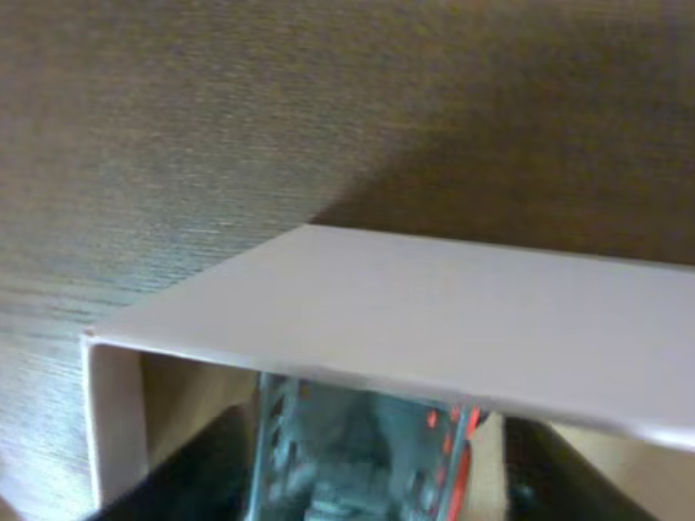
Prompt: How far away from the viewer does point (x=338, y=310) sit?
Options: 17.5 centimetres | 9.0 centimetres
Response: 9.0 centimetres

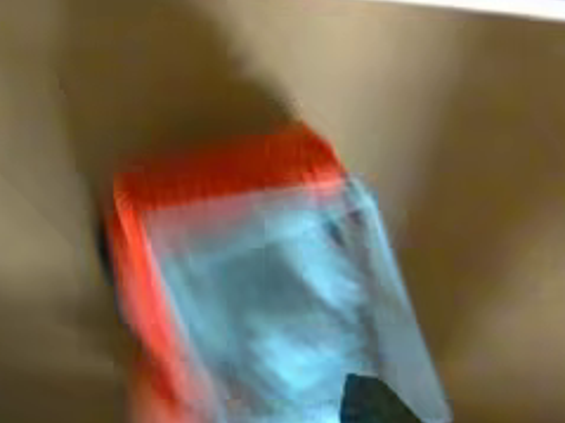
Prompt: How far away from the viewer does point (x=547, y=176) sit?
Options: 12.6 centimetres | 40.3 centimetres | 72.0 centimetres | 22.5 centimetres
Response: 22.5 centimetres

